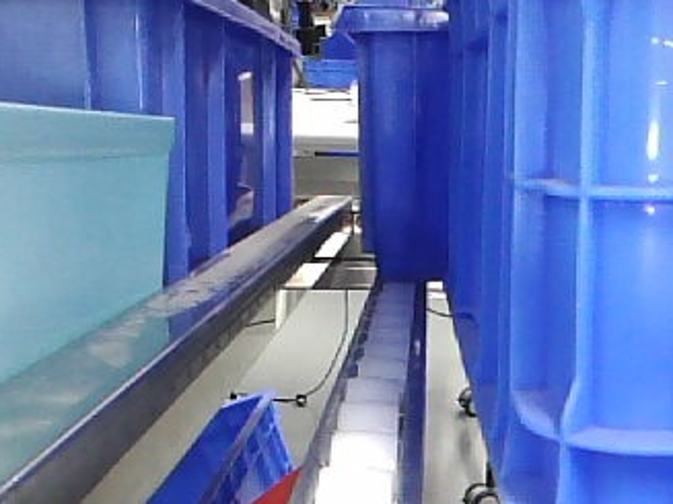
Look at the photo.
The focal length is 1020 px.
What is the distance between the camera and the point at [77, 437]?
11.7 in
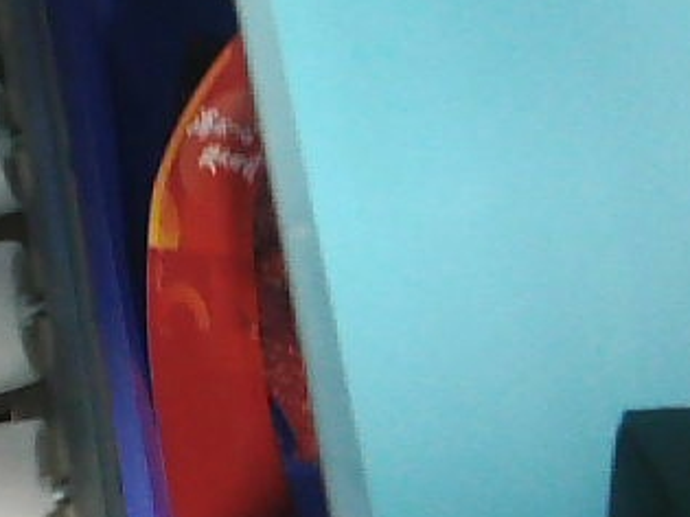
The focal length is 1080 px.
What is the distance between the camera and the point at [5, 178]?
9.9 in
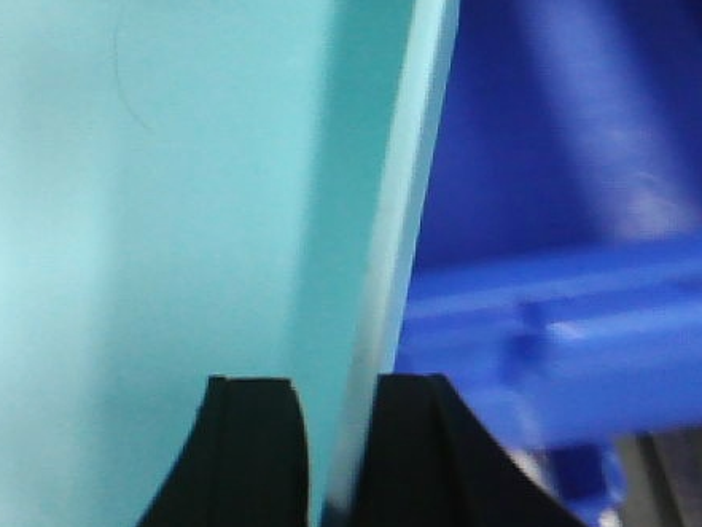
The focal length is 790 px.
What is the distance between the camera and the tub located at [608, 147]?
19.1 in
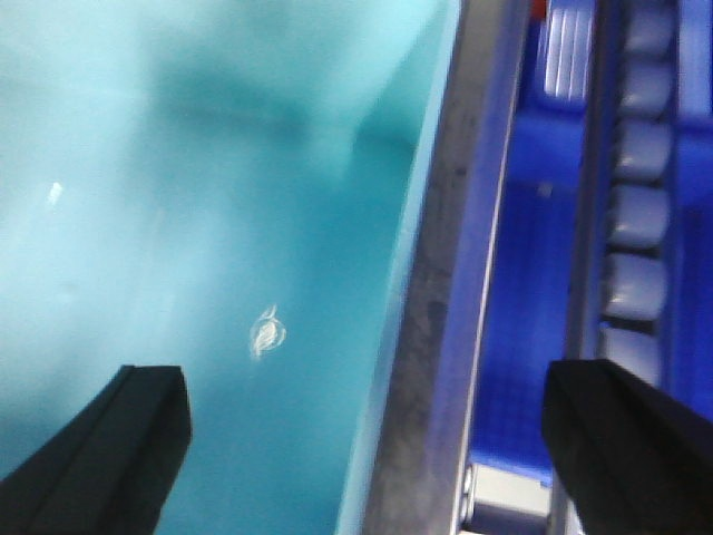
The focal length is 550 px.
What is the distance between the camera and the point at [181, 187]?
10.6 in
